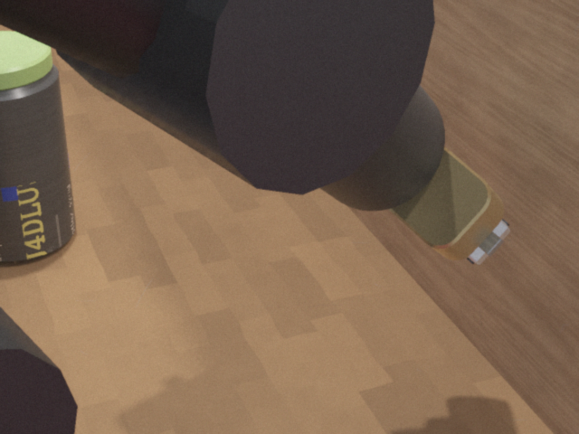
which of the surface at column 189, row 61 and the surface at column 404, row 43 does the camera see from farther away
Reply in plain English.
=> Probably the surface at column 404, row 43.
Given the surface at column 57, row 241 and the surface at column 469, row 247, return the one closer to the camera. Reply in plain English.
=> The surface at column 469, row 247 is in front.
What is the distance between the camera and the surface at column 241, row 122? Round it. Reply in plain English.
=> It's 0.28 metres away.
